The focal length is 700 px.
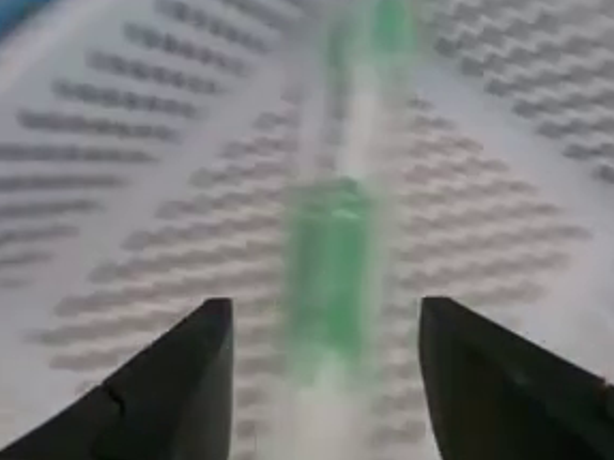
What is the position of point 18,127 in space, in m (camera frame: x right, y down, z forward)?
(-0.066, -0.023, 0.151)

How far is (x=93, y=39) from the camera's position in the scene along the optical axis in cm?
15.2

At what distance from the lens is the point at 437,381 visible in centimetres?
9.9

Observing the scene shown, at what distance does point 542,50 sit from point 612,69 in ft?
0.067

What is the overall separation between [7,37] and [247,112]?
0.256ft

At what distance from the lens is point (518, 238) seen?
0.756ft

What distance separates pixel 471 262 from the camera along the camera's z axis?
0.746 feet

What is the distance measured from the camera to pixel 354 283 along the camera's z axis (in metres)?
0.221

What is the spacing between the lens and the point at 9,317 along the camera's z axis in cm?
19.9

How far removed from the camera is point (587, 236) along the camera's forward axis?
228 millimetres

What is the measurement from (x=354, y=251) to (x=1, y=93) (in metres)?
0.120

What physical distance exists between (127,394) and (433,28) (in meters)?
0.183

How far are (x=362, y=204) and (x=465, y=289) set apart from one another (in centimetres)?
4.2

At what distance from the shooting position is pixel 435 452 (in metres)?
0.210

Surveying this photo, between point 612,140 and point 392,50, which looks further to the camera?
point 392,50

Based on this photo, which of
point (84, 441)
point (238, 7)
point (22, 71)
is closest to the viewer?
point (84, 441)

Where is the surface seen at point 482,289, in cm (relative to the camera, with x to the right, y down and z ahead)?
(5.5, 1.9, 22.5)

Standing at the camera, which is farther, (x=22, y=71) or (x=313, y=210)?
(x=313, y=210)

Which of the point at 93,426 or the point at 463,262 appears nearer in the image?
the point at 93,426

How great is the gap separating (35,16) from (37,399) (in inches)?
4.39

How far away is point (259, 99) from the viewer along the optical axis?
0.231 metres

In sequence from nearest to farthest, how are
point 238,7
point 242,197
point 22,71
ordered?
point 22,71
point 238,7
point 242,197

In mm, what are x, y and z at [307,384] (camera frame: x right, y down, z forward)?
(-1, 46, 210)
